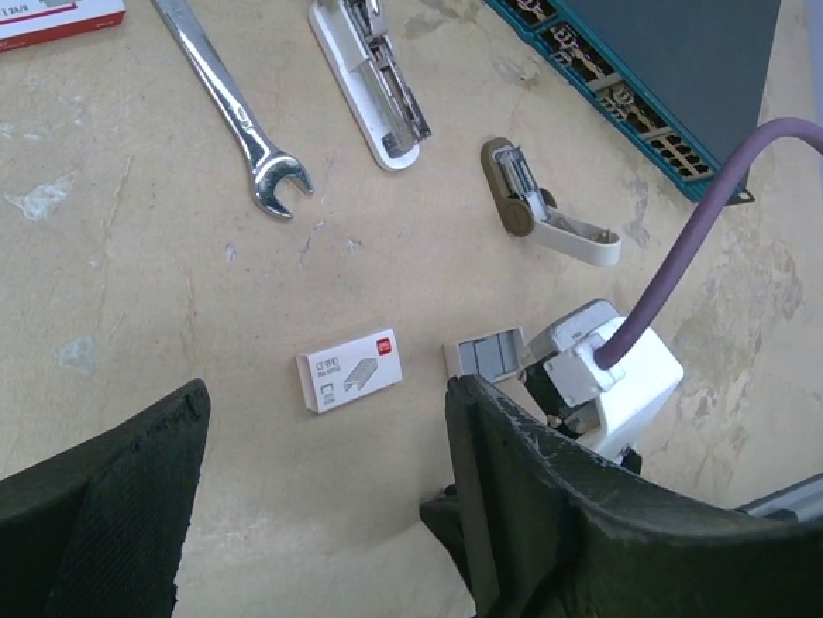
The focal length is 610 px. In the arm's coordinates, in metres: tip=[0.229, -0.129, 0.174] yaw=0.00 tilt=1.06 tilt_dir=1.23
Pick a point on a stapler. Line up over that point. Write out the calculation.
Stapler: pixel (372, 82)
Spot straight below the gripper: (171, 374)
Gap right in the image ≈ 0.096 m
Gap up in the image ≈ 0.162 m
Image right, in the arm's axes = (cos(yaw), sin(yaw)) = (cos(0.00), sin(0.00)) = (1.000, 0.000)
Image up, in the arm's axes = (-sin(yaw), cos(yaw)) = (0.000, 1.000)
Move = gap right · image right + gap up · image up = 0.096 · (1.000, 0.000) + 0.162 · (0.000, 1.000) = (0.096, 0.162) m
Goal = tip + move = (0.229, -0.129) + (0.096, 0.162) = (0.325, 0.033) m
Distance to move = √(0.096² + 0.162²) = 0.188 m
Lined up before moving (within 0.02 m)? 0.188 ≥ 0.02, so no
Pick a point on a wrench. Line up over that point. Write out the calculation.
Wrench: pixel (214, 75)
Spot straight below the gripper: (171, 374)
Gap right in the image ≈ 0.011 m
Gap up in the image ≈ 0.149 m
Image right, in the arm's axes = (cos(yaw), sin(yaw)) = (cos(0.00), sin(0.00)) = (1.000, 0.000)
Image up, in the arm's axes = (-sin(yaw), cos(yaw)) = (0.000, 1.000)
Move = gap right · image right + gap up · image up = 0.011 · (1.000, 0.000) + 0.149 · (0.000, 1.000) = (0.011, 0.149) m
Goal = tip + move = (0.229, -0.129) + (0.011, 0.149) = (0.240, 0.020) m
Distance to move = √(0.011² + 0.149²) = 0.149 m
Lined up before moving (within 0.02 m)? 0.149 ≥ 0.02, so no
